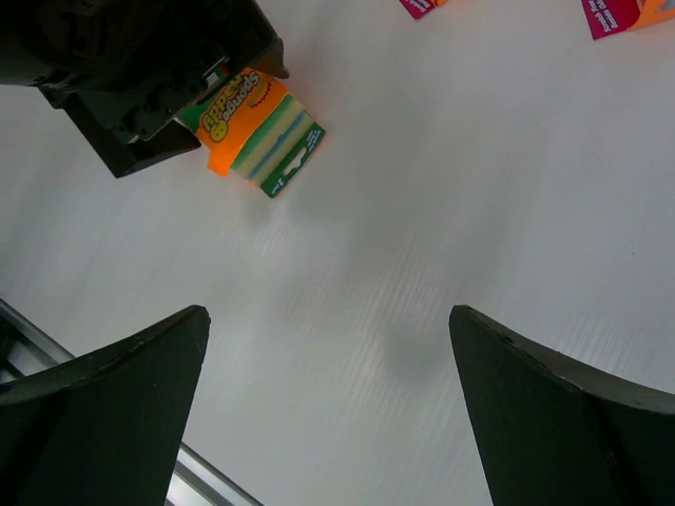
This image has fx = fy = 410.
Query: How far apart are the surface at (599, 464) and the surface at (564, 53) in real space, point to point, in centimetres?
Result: 30
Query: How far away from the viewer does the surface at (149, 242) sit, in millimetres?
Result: 365
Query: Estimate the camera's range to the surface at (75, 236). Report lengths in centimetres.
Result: 40
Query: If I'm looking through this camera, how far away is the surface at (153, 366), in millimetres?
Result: 107
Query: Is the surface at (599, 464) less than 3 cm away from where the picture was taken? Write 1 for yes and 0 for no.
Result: 0
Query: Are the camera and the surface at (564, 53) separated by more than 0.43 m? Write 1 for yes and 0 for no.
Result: 0
